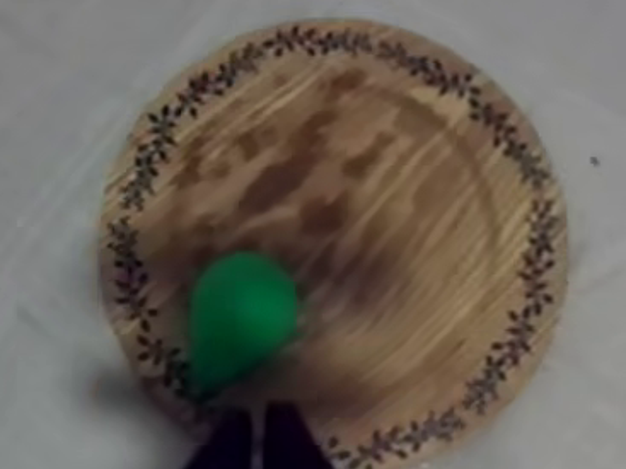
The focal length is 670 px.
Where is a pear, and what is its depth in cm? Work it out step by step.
Location: (239, 316)
Edge pixels: (187, 350), (289, 276)
Apparent size = sqrt((289 - 187)^2 + (350 - 276)^2) = 126 px
Actual size ≈ 7.3 cm
Depth = focal length * actual size / apparent size = 670 * 7.3 / 126 = 38.8 cm
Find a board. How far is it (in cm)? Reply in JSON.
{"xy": [406, 176], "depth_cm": 42.8}
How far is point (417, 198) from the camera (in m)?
0.425
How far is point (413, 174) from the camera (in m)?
0.428
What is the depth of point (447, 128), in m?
0.429
